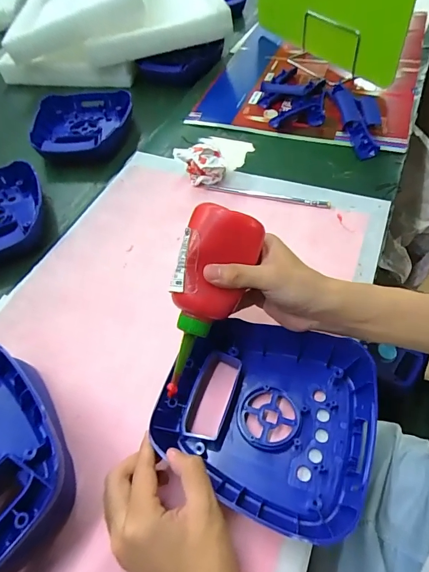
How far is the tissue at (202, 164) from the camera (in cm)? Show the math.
Endpoints: (174, 157), (223, 157)
Real span ≈ 7.1 cm
Apparent span = 223 - 174 = 49 px
Focal length ≈ 380 px
Distance = focal length · real span / apparent span = 380 · 7.1 / 49 = 55.1 cm
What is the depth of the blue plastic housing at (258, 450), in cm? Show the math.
Endpoints: (148, 430), (375, 430)
Real span ≈ 20.7 cm
Apparent span = 375 - 148 = 227 px
Distance = focal length · real span / apparent span = 380 · 20.7 / 227 = 34.7 cm
